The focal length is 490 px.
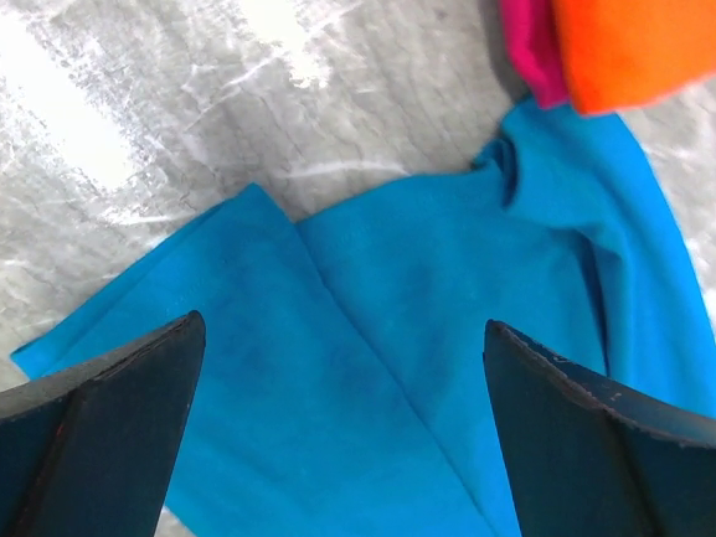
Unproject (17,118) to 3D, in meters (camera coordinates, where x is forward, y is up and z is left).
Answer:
(0.152, 0.047, 0.107)

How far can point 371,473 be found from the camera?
0.23 metres

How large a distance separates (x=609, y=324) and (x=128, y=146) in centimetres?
20.7

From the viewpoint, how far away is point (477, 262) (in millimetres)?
203

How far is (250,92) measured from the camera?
0.16 meters

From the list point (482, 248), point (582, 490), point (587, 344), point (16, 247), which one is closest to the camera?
point (582, 490)

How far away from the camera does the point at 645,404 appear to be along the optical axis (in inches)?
3.27

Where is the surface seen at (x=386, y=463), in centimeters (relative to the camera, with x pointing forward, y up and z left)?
(23.3, -9.4, -1.4)

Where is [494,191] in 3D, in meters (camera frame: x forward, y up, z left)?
(0.192, 0.031, -0.054)

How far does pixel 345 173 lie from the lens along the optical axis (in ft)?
0.59

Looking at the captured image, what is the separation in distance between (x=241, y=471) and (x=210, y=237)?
11.1cm

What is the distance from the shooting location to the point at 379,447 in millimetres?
229

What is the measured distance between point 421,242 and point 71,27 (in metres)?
0.14

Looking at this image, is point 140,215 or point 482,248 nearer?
point 140,215

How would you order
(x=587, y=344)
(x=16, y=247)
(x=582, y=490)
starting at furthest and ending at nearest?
(x=587, y=344) → (x=16, y=247) → (x=582, y=490)

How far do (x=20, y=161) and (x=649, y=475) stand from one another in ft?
0.61

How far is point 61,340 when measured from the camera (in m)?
0.18

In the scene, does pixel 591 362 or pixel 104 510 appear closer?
pixel 104 510

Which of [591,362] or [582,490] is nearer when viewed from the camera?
[582,490]

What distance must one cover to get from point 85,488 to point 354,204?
125 mm

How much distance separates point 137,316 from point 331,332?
7.5 centimetres

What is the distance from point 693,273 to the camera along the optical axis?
22.4 cm

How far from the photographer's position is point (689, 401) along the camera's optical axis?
0.826 feet
